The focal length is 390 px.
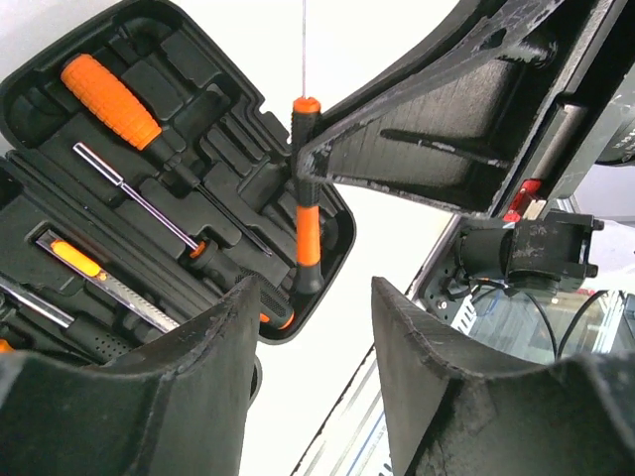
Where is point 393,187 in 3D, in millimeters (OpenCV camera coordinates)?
(29, -20, 155)

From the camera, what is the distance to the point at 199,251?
0.28m

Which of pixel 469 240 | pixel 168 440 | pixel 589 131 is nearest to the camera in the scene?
pixel 168 440

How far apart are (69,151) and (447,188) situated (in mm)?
229

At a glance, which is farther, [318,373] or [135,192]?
[318,373]

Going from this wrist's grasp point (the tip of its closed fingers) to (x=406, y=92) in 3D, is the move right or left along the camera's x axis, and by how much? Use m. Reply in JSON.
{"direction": "right", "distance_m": 0.033}

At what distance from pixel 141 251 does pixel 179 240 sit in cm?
2.7

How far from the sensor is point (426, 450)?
75 mm

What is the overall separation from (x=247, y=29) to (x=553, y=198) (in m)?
0.29

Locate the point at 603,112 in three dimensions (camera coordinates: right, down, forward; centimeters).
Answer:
(9.3, -4.1, 12.5)

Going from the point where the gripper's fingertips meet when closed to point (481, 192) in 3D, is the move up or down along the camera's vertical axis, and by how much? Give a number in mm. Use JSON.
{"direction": "up", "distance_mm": 37}

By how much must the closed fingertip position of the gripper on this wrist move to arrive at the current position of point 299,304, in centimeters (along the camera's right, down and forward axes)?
(-1.6, 3.8, 18.3)

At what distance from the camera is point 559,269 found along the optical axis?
0.38 meters

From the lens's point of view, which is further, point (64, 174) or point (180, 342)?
point (64, 174)

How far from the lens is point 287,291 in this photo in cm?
33.4

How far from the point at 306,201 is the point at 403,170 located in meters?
0.04

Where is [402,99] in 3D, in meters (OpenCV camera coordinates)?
(0.029, -0.050, 0.138)

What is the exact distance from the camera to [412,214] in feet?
1.49

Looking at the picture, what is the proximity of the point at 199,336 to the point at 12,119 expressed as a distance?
222 millimetres

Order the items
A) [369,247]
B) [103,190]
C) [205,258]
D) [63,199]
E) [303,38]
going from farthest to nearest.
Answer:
[369,247]
[303,38]
[205,258]
[103,190]
[63,199]

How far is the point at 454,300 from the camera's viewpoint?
488mm

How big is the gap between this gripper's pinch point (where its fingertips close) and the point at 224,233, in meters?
0.16

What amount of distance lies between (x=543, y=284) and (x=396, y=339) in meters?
0.36

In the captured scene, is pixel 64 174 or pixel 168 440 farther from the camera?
pixel 64 174

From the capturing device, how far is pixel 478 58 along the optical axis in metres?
0.12

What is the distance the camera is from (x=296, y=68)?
0.36m

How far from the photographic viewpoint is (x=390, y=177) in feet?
0.51
